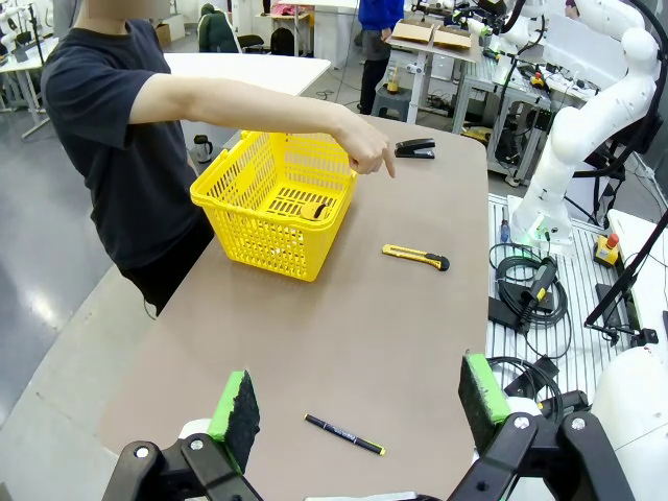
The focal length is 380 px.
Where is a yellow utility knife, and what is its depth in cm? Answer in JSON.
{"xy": [434, 260], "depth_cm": 77.1}
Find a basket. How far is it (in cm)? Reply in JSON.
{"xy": [254, 190], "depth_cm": 81.1}
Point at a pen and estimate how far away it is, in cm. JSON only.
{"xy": [341, 433], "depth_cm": 52.7}
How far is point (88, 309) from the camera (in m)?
1.68
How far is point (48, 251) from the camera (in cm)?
197.1
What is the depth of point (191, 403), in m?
0.55
